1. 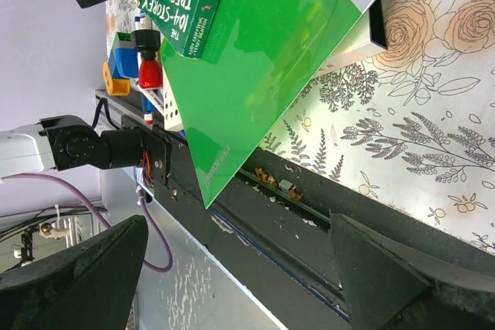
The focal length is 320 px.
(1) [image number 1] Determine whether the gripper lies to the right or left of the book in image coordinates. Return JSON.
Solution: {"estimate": "left"}
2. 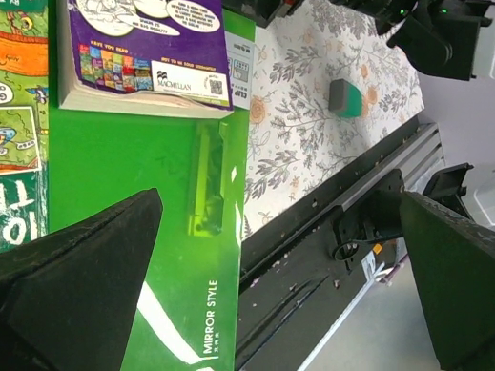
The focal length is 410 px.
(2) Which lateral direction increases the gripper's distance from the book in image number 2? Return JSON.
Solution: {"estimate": "right"}
